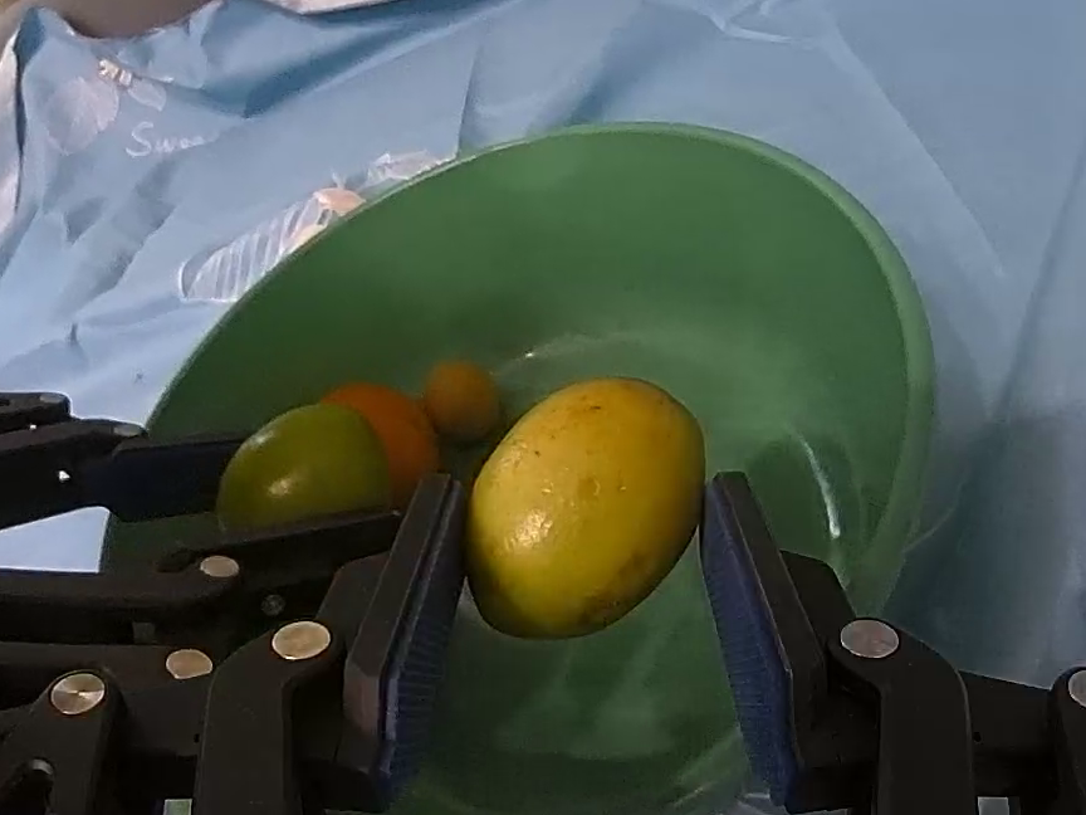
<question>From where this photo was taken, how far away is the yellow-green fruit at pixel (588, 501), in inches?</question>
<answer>4.2</answer>
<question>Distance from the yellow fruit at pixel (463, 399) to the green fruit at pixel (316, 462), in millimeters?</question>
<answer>98</answer>
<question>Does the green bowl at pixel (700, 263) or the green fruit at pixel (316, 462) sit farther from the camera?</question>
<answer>green bowl</answer>
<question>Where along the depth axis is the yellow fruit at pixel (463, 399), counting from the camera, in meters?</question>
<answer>0.248</answer>
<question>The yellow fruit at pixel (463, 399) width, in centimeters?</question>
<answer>2.6</answer>
